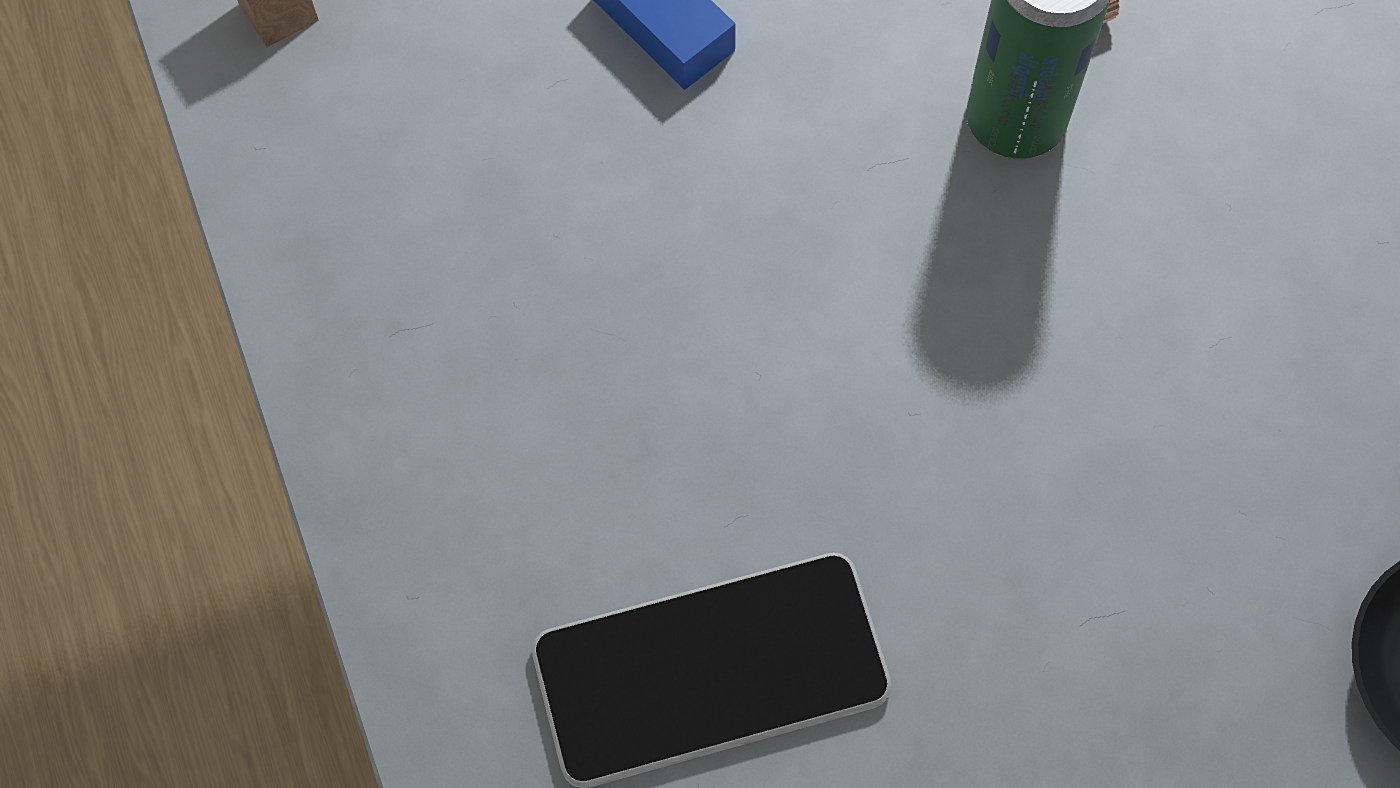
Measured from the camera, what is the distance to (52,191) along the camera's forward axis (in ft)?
6.13

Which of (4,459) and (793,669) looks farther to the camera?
(4,459)

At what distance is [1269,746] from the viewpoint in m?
0.89

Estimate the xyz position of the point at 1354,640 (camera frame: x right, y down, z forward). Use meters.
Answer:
(0.297, 0.112, 0.887)

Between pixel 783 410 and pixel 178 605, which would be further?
pixel 178 605

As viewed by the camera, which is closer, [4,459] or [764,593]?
[764,593]

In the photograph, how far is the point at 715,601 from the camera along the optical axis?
909mm

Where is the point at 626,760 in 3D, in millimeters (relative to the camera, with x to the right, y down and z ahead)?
(-33, 166, 883)

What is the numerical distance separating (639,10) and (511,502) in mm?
266

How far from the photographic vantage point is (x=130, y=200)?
186.3 centimetres

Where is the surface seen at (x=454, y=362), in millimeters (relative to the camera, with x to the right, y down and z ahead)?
(-121, -16, 964)

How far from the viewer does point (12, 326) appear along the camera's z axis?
5.957 ft

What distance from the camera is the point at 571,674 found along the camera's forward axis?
35.32 inches

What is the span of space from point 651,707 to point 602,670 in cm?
2.9

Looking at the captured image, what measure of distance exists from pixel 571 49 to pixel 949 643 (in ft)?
1.21

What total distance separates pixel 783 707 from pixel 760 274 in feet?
0.73

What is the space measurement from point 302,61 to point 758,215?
0.26 m

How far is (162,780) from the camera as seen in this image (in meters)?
1.66

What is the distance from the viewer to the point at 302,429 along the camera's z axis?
951 millimetres

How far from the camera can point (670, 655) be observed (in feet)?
2.95

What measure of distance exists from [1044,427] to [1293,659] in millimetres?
158
